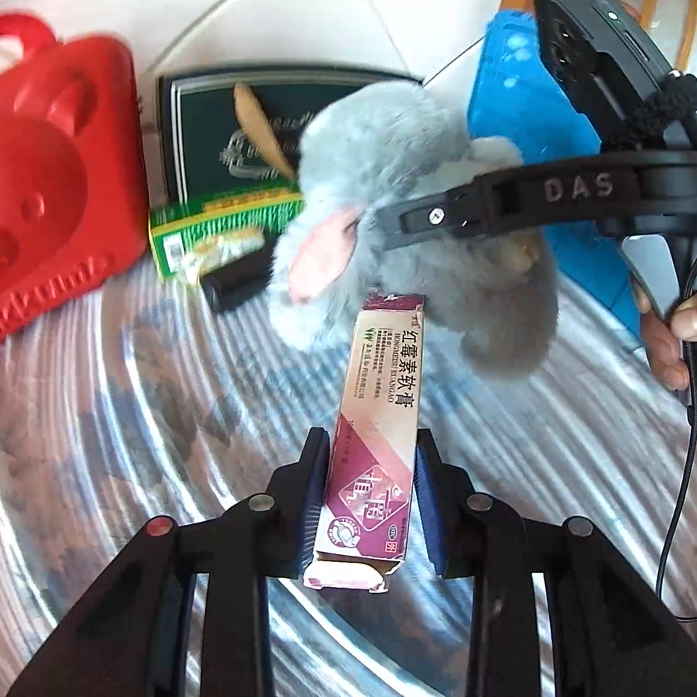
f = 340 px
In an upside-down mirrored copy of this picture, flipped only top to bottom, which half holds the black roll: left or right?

Left.

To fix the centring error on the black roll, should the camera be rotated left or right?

Left.

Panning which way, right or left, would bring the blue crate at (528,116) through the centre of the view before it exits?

Right.

